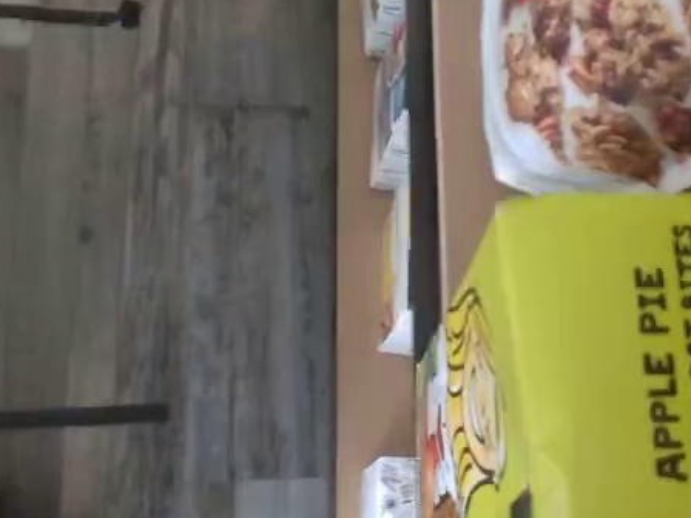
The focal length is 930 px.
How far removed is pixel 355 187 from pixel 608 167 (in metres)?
0.748

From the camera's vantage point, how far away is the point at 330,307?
3.403 feet

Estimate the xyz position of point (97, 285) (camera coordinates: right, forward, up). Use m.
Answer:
(-0.266, 1.027, -0.029)

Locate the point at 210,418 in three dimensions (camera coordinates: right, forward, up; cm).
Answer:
(-14.2, 99.5, -16.8)

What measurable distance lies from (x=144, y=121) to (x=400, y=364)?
413mm

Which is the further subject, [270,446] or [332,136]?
[332,136]

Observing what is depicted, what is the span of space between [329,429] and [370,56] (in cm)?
41.2

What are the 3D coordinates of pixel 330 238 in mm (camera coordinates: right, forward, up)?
(-17, 1061, 24)

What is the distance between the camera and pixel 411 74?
0.372 m

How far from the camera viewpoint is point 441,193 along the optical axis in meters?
0.305

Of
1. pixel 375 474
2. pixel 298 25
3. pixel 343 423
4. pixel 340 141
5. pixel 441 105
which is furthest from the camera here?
pixel 298 25

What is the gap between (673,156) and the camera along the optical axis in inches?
9.46

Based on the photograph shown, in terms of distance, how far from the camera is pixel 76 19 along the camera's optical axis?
3.666 ft

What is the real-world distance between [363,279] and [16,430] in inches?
15.14

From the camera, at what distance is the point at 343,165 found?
3.315ft

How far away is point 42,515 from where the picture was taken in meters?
0.958

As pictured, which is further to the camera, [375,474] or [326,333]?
[326,333]

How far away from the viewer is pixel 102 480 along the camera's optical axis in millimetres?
970

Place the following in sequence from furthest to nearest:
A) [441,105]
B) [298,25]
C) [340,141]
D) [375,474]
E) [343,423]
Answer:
[298,25], [340,141], [343,423], [375,474], [441,105]

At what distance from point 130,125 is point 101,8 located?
155 millimetres

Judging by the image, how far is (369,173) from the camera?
100.9 centimetres

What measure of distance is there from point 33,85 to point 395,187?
0.439m

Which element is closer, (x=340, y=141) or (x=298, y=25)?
(x=340, y=141)
